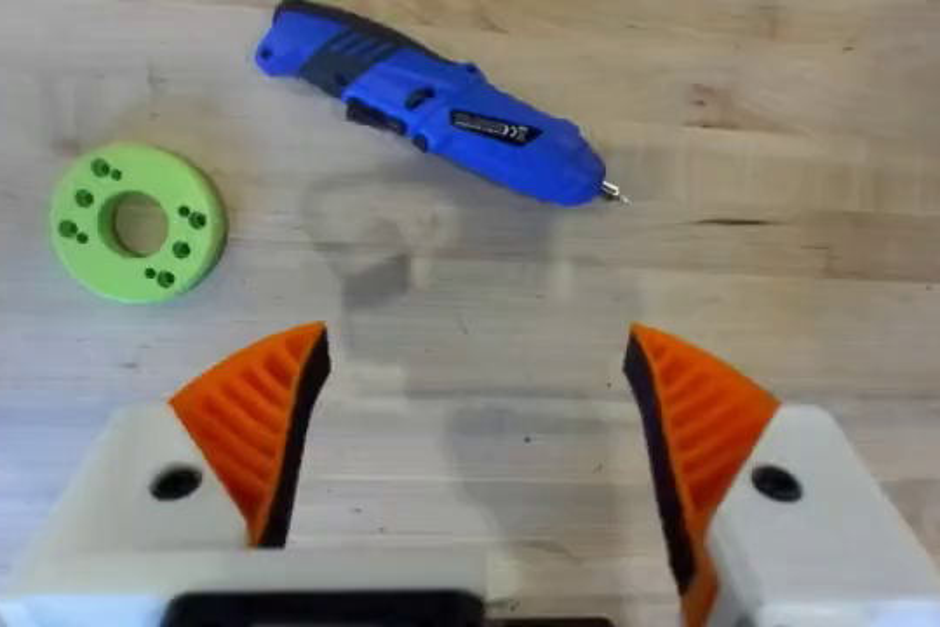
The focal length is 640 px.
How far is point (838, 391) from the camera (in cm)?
45.2
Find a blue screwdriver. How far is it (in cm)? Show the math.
Position in the image: (437, 108)
Edges: (270, 28), (604, 180)
Apparent span = √((604 − 270)² + (180 − 28)²) = 367 px
Physical span ≈ 20.3 cm
Distance = focal length × physical span ÷ apparent span = 640 × 20.3 ÷ 367 = 35.4 cm
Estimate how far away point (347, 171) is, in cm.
39.0
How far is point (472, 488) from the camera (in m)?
0.43
